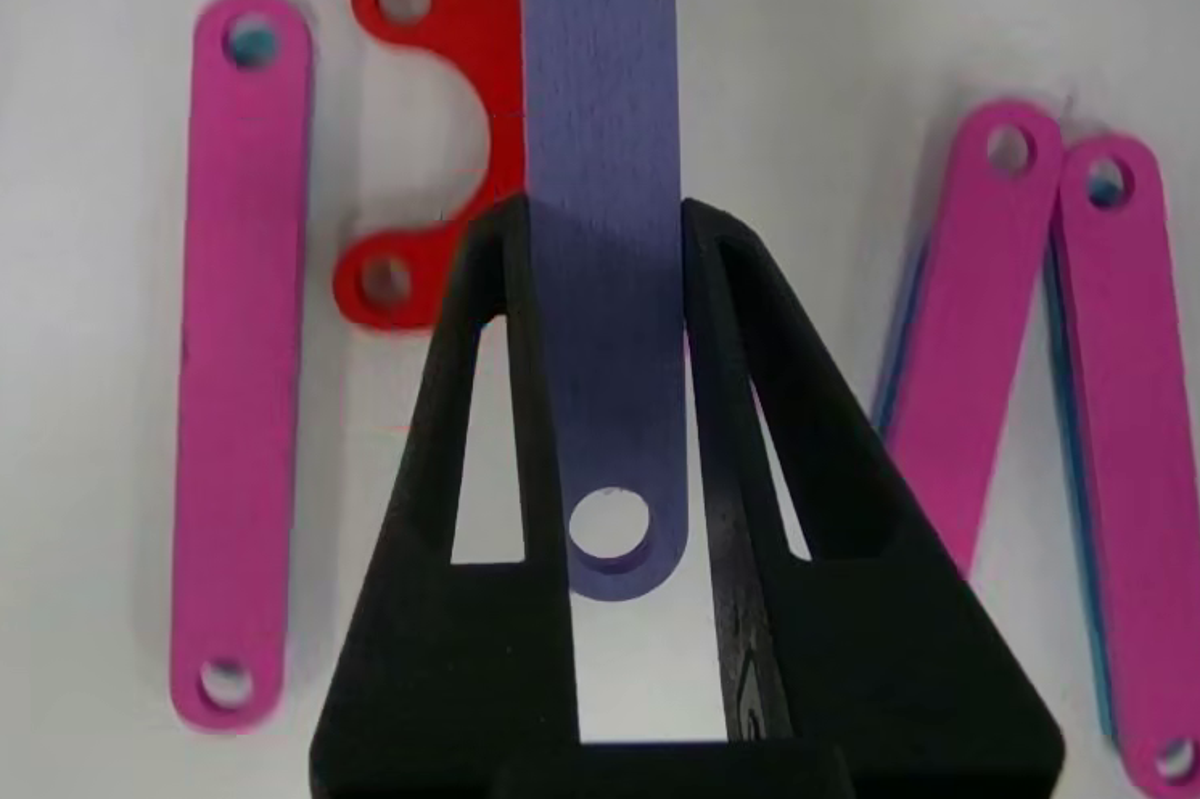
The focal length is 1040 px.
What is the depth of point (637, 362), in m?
0.121
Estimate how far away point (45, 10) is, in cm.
18.4
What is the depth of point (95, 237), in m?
0.187
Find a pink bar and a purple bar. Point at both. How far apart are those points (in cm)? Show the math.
Pink bar: pixel (240, 348), depth ≈ 18.0 cm
Purple bar: pixel (599, 76), depth ≈ 11.9 cm
Difference across the image ≈ 6.8 cm
Depth difference = 18.0 - 11.9 = 6.1 cm
Straight-line distance = √(difference across the image² + depth difference²) = √(6.8² + 6.1²) = 9.1 cm
